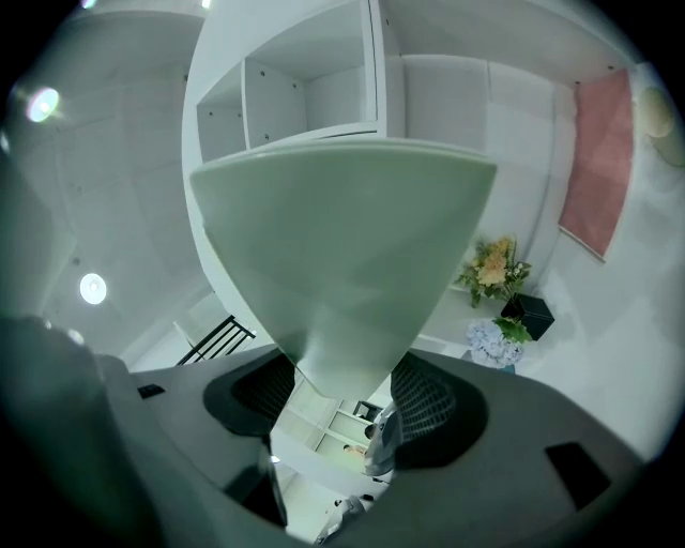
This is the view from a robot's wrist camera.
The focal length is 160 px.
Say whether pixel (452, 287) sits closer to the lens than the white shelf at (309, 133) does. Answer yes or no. no
